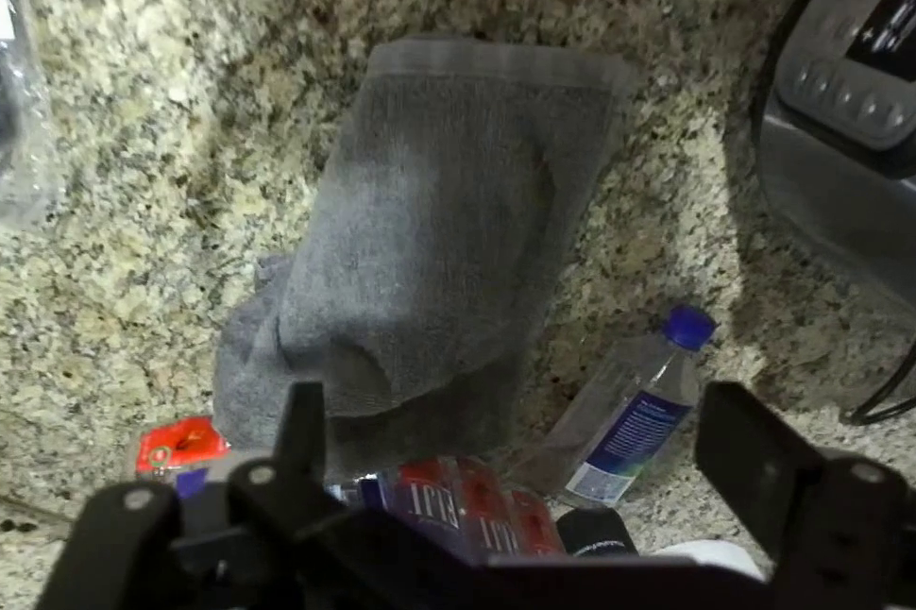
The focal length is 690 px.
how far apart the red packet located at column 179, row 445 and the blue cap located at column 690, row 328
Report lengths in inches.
About 14.5 inches apart.
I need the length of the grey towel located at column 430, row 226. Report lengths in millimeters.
Estimated 284 millimeters.
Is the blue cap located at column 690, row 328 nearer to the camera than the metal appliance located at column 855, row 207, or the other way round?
The metal appliance, it seems.
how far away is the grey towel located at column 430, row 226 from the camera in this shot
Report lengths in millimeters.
I'd say 397 millimeters.
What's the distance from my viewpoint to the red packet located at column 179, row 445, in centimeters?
49.3 centimeters, roughly.
